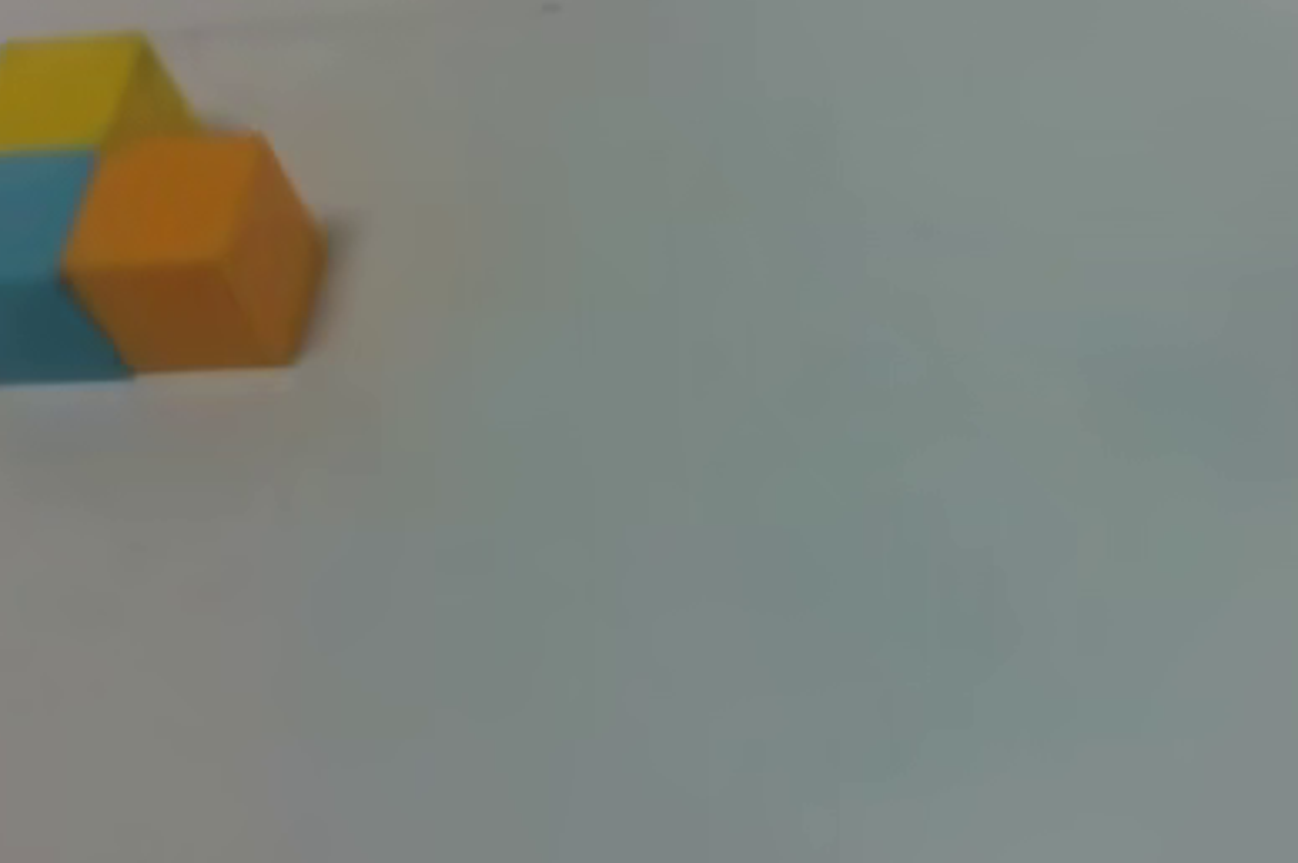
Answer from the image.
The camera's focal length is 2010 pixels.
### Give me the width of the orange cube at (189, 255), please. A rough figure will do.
I'd estimate 6 centimeters.

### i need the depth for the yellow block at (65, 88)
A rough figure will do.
That's 49 centimeters.

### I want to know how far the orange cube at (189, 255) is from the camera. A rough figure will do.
The camera is 45 centimeters from the orange cube at (189, 255).

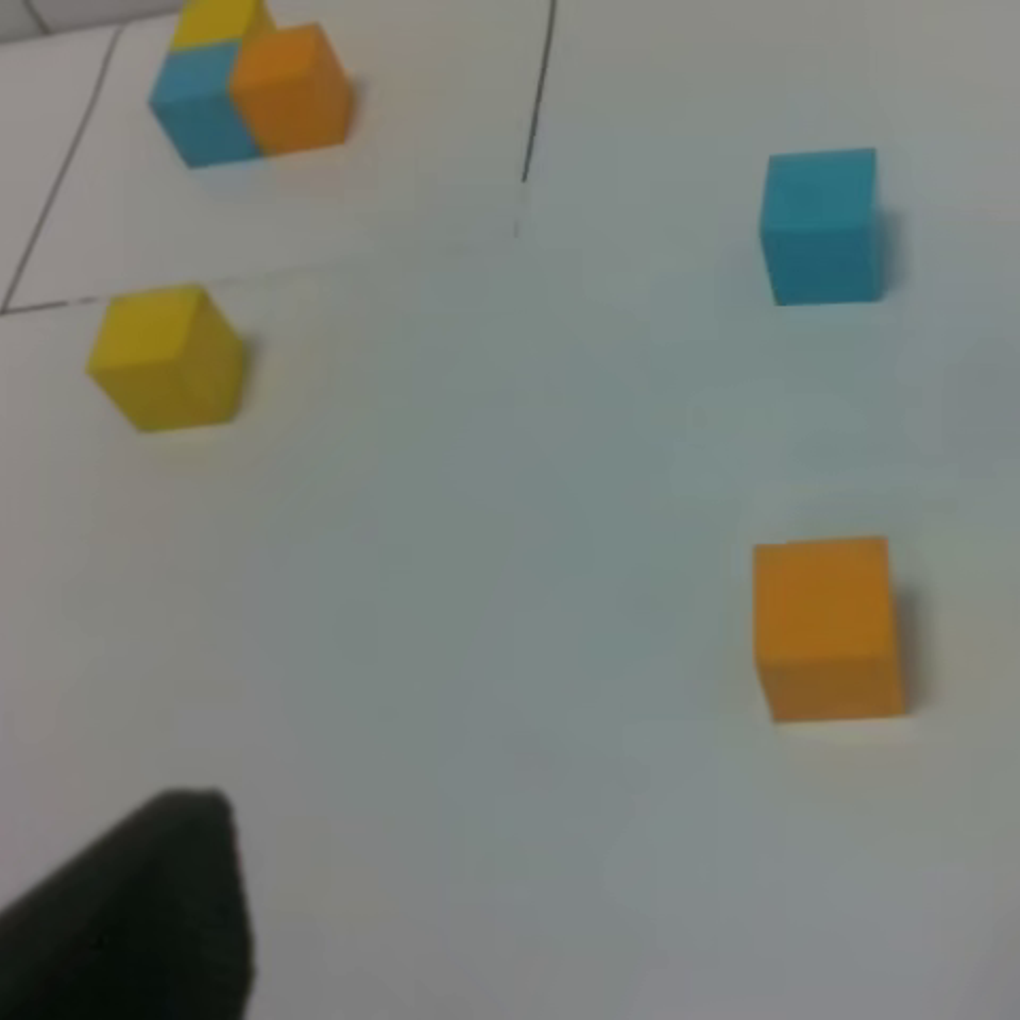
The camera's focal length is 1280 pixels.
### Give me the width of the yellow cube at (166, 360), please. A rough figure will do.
I'd estimate 6 centimeters.

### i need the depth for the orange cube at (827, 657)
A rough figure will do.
That's 36 centimeters.

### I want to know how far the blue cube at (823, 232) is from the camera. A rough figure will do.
The camera is 46 centimeters from the blue cube at (823, 232).

